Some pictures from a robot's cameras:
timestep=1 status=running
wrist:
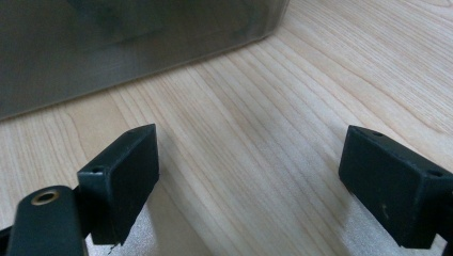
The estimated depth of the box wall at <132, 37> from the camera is 0.10m.
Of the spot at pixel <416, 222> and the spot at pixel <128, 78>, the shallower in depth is the spot at pixel <416, 222>.
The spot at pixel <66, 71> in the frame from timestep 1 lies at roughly 0.11m from the camera.
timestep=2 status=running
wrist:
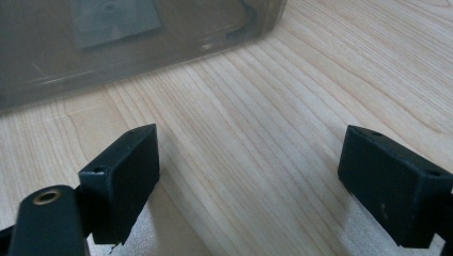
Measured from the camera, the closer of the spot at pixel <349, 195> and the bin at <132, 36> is the spot at pixel <349, 195>.
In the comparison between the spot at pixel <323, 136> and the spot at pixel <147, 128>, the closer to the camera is the spot at pixel <147, 128>.
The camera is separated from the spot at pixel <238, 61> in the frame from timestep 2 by 0.13m.
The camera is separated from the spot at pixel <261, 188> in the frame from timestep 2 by 0.10m.
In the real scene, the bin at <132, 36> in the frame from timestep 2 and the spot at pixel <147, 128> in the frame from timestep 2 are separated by 0.08m, point to point.
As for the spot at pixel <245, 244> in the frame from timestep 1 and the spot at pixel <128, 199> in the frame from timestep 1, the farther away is the spot at pixel <245, 244> in the frame from timestep 1.
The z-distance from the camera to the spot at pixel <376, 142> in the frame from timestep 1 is 0.07m.
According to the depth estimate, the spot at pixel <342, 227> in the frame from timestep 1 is 0.09m from the camera.
